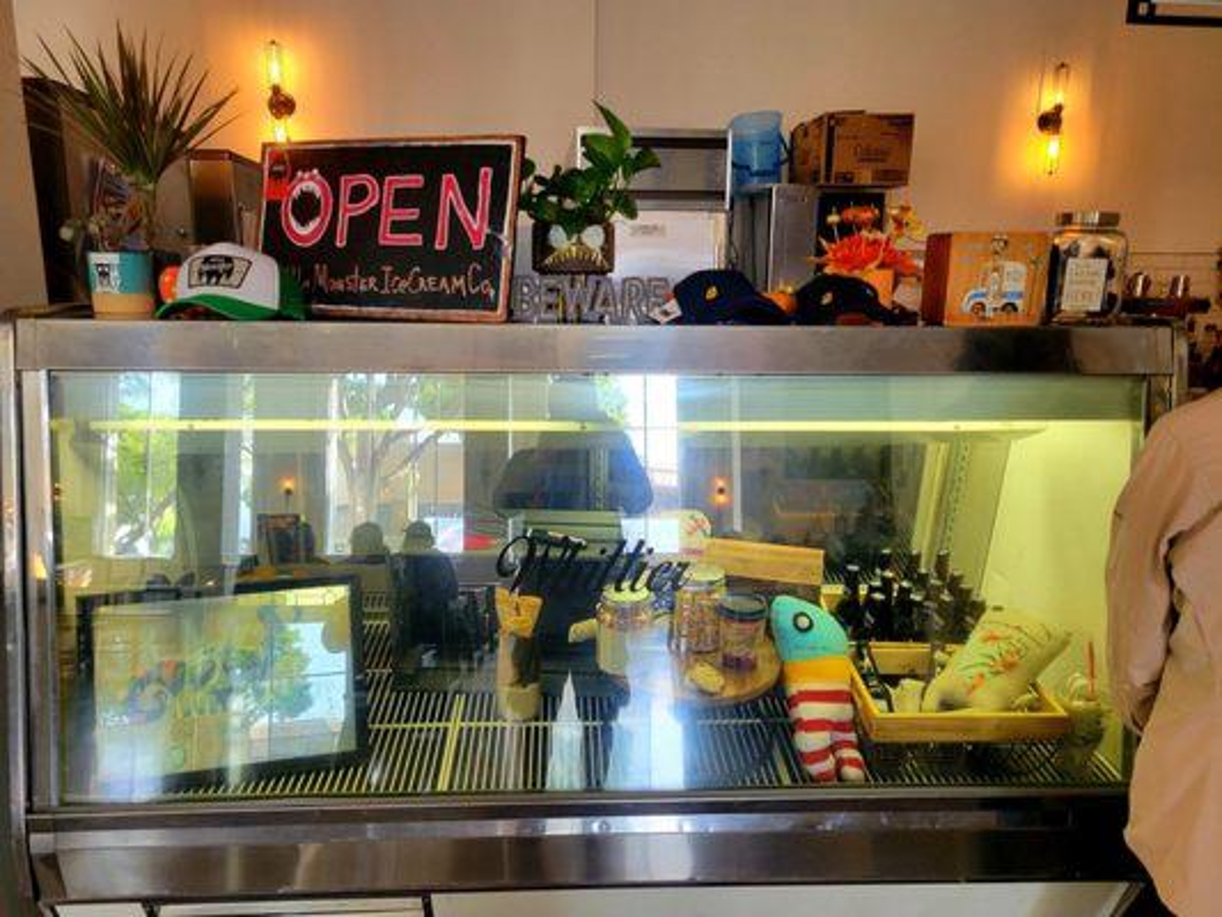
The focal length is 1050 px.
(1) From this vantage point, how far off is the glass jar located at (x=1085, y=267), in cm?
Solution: 170.1 cm
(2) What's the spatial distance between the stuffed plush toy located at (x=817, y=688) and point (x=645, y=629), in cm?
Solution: 34.2 cm
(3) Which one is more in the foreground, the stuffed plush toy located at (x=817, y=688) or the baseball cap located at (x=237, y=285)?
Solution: The baseball cap
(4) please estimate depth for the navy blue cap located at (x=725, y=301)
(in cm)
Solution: 167.1 cm
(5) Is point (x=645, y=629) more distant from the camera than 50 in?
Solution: Yes
